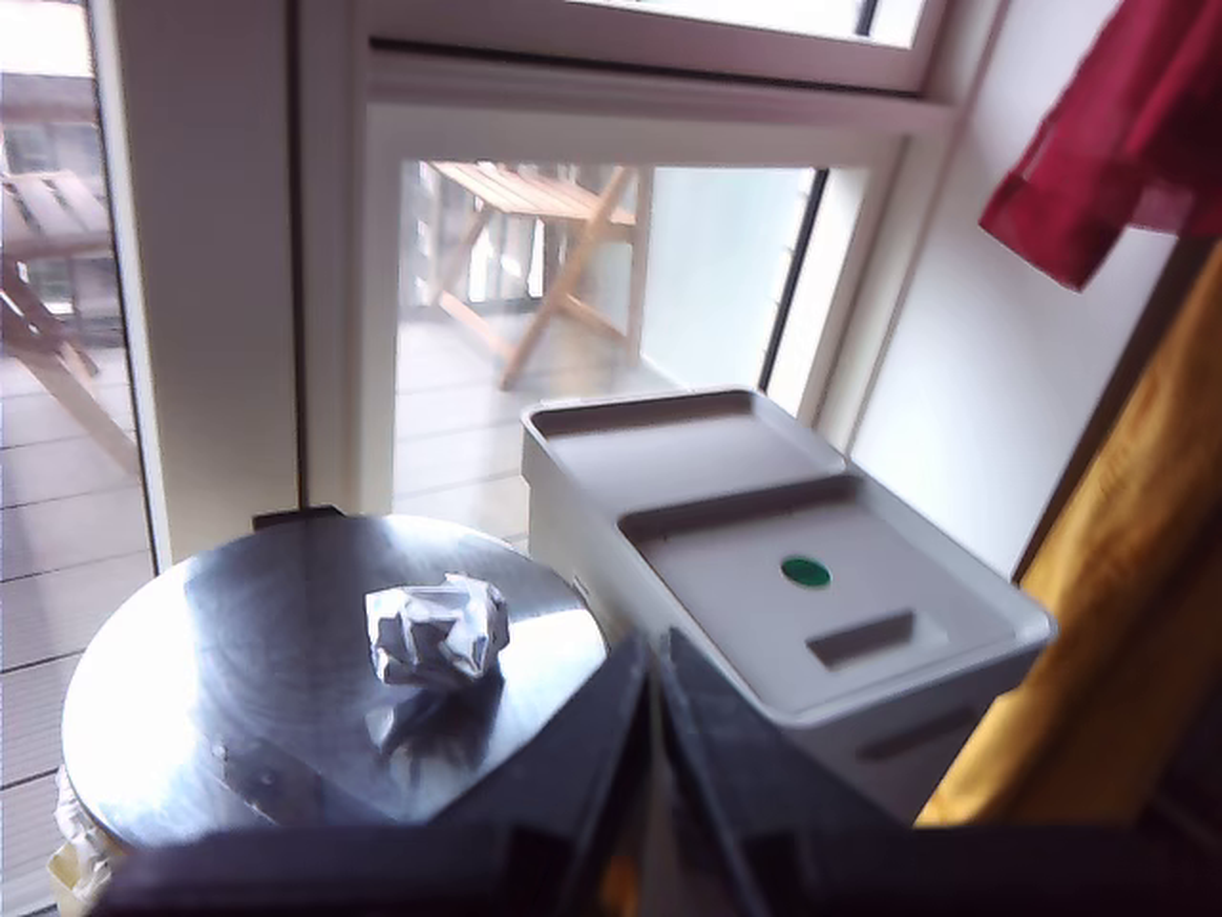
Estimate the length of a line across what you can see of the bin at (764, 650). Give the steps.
Physical span ~ 39.2 cm
Endpoints: (544, 402), (971, 726)
Span in the image = sqrt((971 - 544)**2 + (726 - 402)**2) = 536 px
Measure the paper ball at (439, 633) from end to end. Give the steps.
Physical span ~ 7.2 cm
Endpoints: (371, 643), (509, 624)
Span in the image = sqrt((509 - 371)**2 + (643 - 624)**2) = 139 px
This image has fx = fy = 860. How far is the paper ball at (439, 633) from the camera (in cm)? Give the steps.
Distance = focal length * physical span / span in the image = 860 * 7.2 / 139 = 44.5 cm
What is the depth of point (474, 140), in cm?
70.7
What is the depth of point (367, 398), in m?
0.738
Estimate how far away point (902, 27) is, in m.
0.975
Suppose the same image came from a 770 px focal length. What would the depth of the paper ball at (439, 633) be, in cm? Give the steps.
Distance = focal length * physical span / span in the image = 770 * 7.2 / 139 = 39.9 cm
